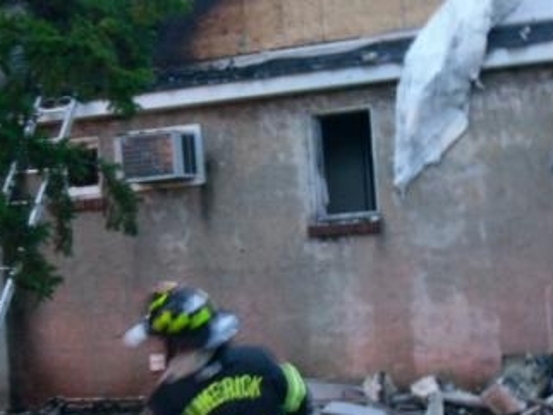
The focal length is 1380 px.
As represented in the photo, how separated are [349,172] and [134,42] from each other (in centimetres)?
354

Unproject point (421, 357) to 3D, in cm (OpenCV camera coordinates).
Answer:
(120, 125, 1138)

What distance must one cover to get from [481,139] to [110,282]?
12.2 feet

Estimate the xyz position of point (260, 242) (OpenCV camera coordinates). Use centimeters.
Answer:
(-14, 31, 1202)

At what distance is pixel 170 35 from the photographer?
13.0 m

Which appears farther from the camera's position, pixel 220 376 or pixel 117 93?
pixel 117 93

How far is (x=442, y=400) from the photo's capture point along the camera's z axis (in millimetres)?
10642

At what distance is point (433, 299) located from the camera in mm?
11341

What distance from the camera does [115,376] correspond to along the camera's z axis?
41.2 feet

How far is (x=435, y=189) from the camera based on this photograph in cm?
1134

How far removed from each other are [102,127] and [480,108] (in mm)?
3658

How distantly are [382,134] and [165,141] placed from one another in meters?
1.88

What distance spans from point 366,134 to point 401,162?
2.66 feet

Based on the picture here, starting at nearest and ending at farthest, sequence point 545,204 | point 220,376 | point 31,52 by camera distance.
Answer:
1. point 220,376
2. point 31,52
3. point 545,204

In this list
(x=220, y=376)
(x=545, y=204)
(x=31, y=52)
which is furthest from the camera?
(x=545, y=204)

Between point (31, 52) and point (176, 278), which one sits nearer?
point (31, 52)

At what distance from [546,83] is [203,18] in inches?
136

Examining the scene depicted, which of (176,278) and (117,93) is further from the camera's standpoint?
(176,278)

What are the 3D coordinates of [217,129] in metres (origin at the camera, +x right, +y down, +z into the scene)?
(-0.52, -0.69, 12.20)

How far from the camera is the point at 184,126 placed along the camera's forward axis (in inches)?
483

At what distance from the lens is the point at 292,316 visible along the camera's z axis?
11.9m

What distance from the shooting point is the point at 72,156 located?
8.85 metres

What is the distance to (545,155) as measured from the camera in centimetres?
1097
